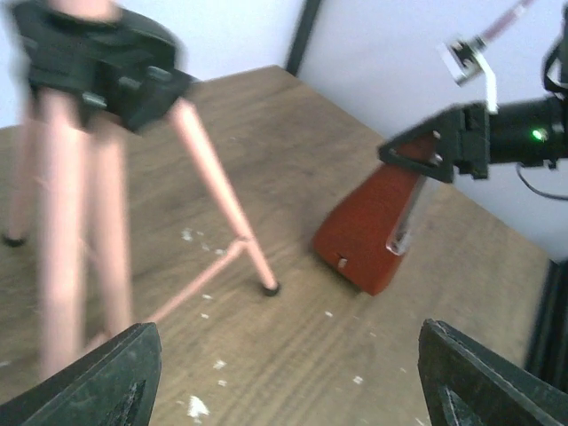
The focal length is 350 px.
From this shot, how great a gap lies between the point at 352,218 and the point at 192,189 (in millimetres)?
228

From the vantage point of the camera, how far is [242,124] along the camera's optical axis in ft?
2.057

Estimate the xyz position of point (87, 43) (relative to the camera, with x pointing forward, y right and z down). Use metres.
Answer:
(0.113, -0.066, -0.057)

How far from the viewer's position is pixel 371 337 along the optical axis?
1.345ft

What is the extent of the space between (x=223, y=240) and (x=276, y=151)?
0.734 feet

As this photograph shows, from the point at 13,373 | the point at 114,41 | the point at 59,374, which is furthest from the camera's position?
the point at 13,373

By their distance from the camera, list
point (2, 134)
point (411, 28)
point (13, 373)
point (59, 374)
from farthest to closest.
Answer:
point (411, 28), point (2, 134), point (13, 373), point (59, 374)

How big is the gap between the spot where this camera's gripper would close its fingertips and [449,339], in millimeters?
40

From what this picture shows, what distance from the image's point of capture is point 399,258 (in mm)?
402

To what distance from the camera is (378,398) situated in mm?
363

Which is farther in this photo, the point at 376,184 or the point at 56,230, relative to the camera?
the point at 376,184

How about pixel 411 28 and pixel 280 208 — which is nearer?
pixel 280 208

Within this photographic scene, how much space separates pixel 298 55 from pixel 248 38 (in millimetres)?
169

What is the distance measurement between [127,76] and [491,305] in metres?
0.550

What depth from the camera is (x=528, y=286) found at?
555 mm

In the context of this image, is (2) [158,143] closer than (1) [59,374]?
No

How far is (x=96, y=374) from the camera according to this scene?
0.065 m

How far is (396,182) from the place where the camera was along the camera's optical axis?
36.4 cm

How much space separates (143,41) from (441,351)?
5.46 inches

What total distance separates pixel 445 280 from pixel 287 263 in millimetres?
243

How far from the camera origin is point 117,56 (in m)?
0.118

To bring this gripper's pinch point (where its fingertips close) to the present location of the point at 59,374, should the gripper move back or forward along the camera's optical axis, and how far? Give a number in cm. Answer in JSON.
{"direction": "back", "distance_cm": 3.1}

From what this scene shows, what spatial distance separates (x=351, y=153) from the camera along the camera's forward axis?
26.32 inches

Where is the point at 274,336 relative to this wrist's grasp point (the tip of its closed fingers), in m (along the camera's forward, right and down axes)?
(0.282, -0.015, 0.096)

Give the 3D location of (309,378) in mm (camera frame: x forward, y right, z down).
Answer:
(357, 22, 167)

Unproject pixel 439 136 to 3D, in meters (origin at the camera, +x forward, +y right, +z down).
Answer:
(0.316, 0.139, -0.073)

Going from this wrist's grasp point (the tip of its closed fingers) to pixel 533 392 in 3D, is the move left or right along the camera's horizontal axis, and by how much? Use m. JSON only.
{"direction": "right", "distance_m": 0.040}
